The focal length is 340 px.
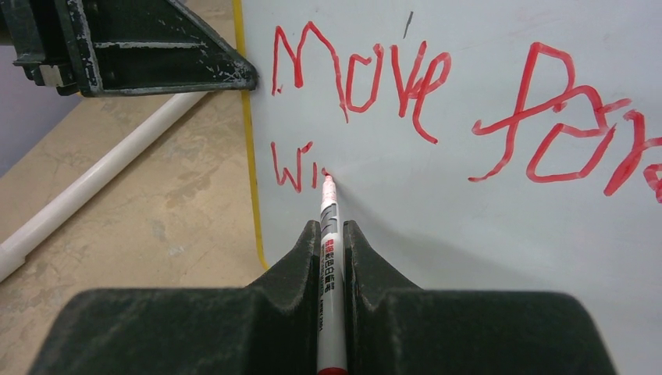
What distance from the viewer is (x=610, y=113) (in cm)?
12.6

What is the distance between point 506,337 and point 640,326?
182mm

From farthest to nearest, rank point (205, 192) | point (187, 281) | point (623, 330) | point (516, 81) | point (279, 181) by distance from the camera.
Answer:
point (205, 192) → point (187, 281) → point (279, 181) → point (623, 330) → point (516, 81)

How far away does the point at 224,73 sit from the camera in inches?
7.75

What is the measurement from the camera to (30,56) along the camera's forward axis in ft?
0.496

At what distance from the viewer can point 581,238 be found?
152 mm

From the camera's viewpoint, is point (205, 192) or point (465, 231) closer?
point (465, 231)

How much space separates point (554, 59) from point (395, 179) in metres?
0.092

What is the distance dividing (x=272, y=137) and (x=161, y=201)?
24.3 centimetres

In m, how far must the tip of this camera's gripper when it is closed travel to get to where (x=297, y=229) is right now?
0.115

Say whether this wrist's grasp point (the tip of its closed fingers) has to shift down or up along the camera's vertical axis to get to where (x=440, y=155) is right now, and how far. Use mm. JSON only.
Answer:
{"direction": "up", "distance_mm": 44}

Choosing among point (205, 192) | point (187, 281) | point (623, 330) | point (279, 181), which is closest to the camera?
point (623, 330)

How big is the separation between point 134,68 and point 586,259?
24.5cm

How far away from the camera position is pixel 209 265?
34.7 centimetres

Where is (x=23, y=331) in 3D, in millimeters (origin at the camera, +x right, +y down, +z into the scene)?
(-323, 143, 345)

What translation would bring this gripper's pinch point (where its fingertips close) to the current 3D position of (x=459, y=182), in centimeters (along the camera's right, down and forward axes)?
(6.4, -3.1, 2.4)

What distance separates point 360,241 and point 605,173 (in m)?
0.106

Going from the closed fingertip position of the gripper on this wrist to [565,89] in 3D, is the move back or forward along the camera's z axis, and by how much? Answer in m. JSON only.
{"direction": "back", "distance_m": 0.018}

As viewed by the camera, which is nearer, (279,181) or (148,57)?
(148,57)

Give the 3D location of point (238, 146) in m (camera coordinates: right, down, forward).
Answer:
(-0.125, -0.057, 0.424)

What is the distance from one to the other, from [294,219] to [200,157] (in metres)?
0.229

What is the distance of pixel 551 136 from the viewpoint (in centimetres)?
14.0

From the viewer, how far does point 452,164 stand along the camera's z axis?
16.9 cm

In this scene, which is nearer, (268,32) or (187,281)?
(268,32)

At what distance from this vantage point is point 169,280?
34.6 centimetres

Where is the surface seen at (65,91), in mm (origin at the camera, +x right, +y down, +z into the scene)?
(-137, -51, 168)

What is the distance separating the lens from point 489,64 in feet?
0.460
